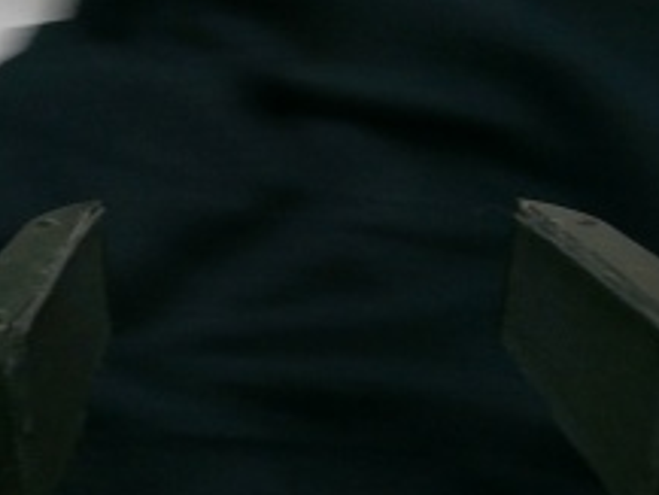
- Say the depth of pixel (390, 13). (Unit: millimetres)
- Approximately 249 mm.
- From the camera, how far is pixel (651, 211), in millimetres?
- Maybe 217 mm.
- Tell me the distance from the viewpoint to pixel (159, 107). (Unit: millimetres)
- 224 mm.
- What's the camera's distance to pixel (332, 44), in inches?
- About 9.6 in from the camera.
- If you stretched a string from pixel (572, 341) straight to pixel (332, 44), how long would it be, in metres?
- roughly 0.181 m
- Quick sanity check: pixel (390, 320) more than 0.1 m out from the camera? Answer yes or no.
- Yes
